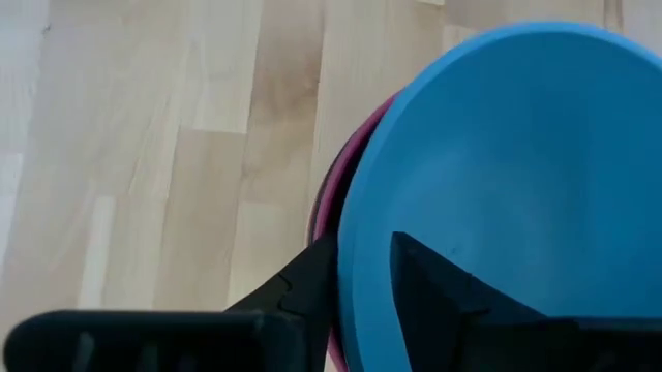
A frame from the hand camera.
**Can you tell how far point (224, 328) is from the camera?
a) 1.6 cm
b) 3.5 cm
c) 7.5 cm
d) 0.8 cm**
b)

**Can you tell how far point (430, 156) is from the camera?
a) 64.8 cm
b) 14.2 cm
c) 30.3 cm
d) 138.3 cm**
b)

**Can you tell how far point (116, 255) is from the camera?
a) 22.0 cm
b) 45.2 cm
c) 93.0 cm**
a)

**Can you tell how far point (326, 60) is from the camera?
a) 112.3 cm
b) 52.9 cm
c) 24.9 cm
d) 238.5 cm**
c)

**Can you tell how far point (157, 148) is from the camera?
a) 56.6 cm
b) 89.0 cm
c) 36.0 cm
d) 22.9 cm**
d)

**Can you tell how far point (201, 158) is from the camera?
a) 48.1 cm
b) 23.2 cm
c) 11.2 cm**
b)

